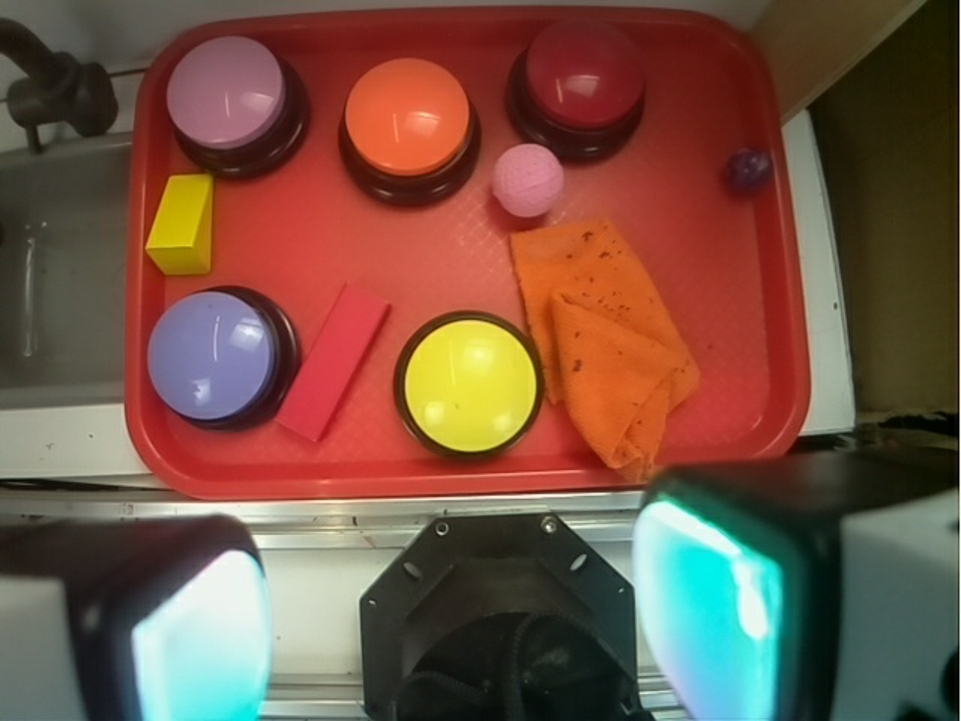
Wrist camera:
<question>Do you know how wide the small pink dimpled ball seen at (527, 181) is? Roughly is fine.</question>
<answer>41 millimeters.</answer>
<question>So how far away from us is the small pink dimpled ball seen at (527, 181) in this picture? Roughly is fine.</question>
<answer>275 millimeters.</answer>
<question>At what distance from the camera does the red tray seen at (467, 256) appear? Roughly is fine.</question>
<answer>297 millimeters.</answer>
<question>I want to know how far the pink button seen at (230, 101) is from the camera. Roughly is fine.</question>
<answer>272 millimeters.</answer>
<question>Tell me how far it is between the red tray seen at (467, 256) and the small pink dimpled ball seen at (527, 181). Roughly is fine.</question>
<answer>55 millimeters.</answer>
